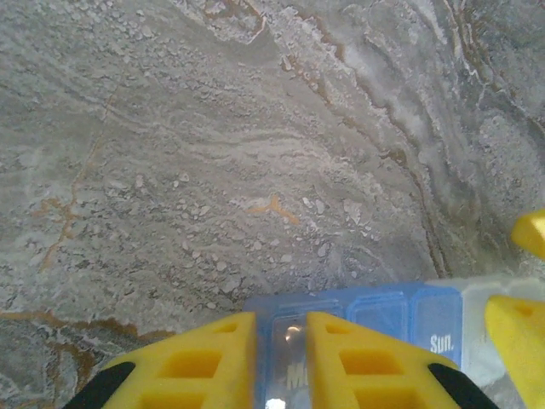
Question: distance camera the spot at [531, 45]
I need it in centimeters. Use a full sentence.
Answer: The distance from the camera to the spot at [531, 45] is 18.9 cm.

Question: Tell me how far it is between the spot at [168, 129] and the spot at [220, 155]. I need it in centimeters. Use a full sentence.
Answer: The segment joining the spot at [168, 129] and the spot at [220, 155] has a length of 1.9 cm.

Question: Could you tell me how far apart the spot at [292, 224] and the spot at [33, 256] really are in centimeters? Use a full sentence.
Answer: Between the spot at [292, 224] and the spot at [33, 256], the distance is 8.1 cm.

Question: If you measured from the camera, how much farther would the spot at [292, 224] be than the spot at [33, 256] in centimeters? Use a full sentence.
Answer: The spot at [292, 224] is more remote from the camera than the spot at [33, 256] by 3.3 cm.

